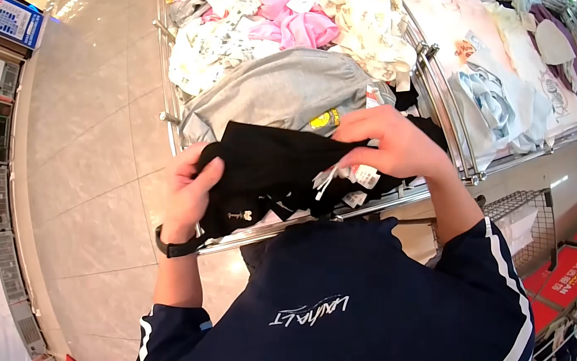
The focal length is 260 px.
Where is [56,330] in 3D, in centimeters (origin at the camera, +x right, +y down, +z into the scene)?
(-268.0, 172.7, 161.7)

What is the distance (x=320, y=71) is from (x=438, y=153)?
1.344 feet

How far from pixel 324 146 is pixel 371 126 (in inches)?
2.23

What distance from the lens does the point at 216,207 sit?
692mm

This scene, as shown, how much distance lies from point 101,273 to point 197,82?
185.5 centimetres

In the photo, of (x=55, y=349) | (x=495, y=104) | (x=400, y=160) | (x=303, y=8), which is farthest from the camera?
(x=55, y=349)

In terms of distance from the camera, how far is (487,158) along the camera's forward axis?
1.991 feet

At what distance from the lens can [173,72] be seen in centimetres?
67.2

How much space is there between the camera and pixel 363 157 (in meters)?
0.281

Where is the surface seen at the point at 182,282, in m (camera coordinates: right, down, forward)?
(-0.158, 0.153, 0.337)

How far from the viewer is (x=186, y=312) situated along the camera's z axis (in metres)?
0.343

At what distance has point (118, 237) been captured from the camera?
1.515 m

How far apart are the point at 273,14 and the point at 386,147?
59.3cm

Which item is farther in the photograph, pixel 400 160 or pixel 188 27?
pixel 188 27

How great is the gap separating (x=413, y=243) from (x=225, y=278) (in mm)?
1269

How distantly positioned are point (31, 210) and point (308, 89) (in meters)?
3.551

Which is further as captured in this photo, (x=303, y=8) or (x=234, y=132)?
(x=303, y=8)

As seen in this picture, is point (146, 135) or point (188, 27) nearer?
point (188, 27)

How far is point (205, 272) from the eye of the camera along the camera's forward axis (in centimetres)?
155.4

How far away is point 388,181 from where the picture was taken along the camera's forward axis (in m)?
0.589

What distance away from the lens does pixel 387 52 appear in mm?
556

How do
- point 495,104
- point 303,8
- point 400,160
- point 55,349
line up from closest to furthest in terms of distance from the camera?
point 400,160 → point 495,104 → point 303,8 → point 55,349

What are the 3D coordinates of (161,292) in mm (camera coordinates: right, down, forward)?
(-193, 171, 327)
